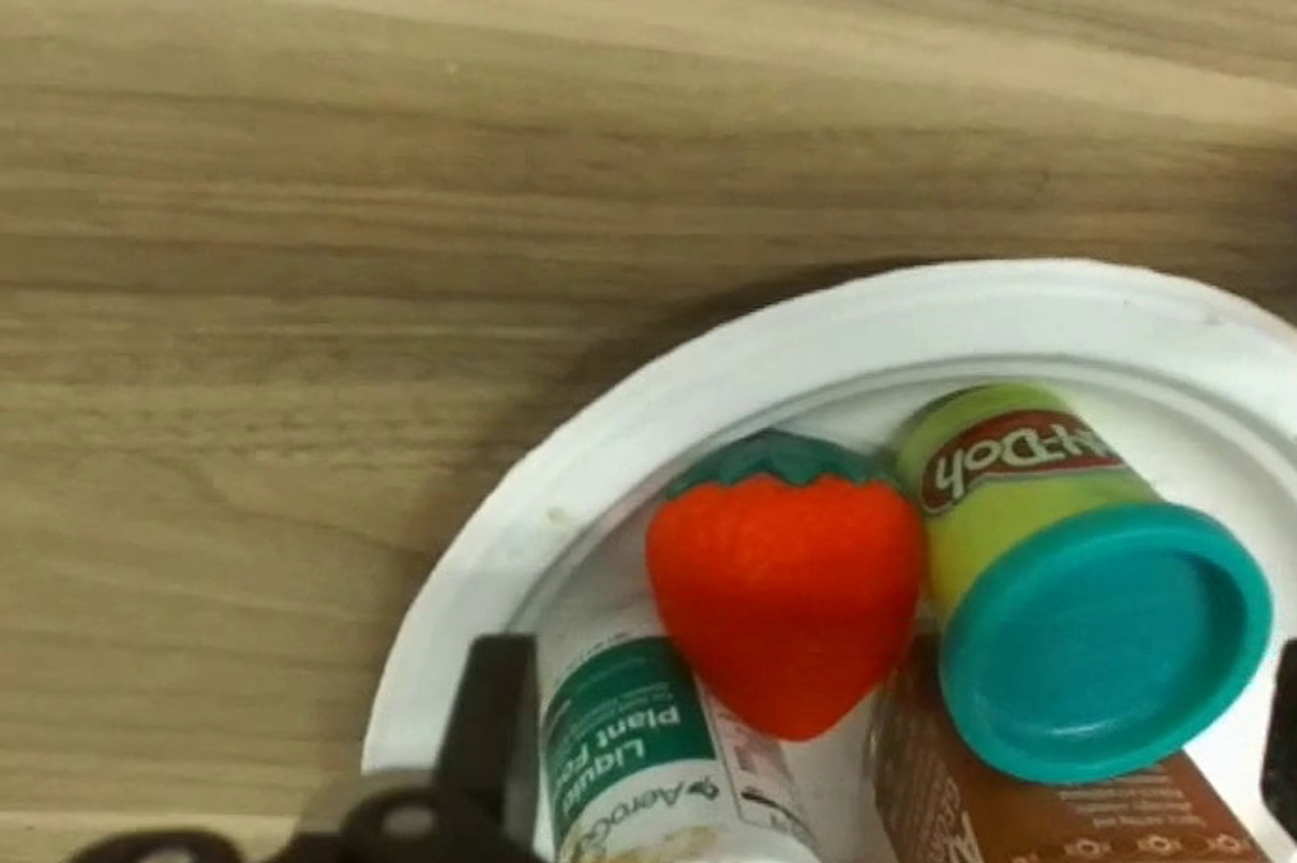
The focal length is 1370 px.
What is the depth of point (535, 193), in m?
0.22
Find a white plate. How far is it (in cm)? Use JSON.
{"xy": [1238, 415], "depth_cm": 23.9}
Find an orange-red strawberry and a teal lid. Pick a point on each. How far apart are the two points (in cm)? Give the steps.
Orange-red strawberry: at (782, 537), depth: about 21.3 cm
Teal lid: at (1105, 634), depth: about 20.8 cm
Gap in the image plane: about 5.1 cm
Depth gap = 21.3 - 20.8 = 0.5 cm
Distance = sqrt(gap in the image plane^2 + depth gap^2) = sqrt(5.1^2 + 0.5^2) = 5.1 cm
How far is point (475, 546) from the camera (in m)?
0.23
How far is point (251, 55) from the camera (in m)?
0.21
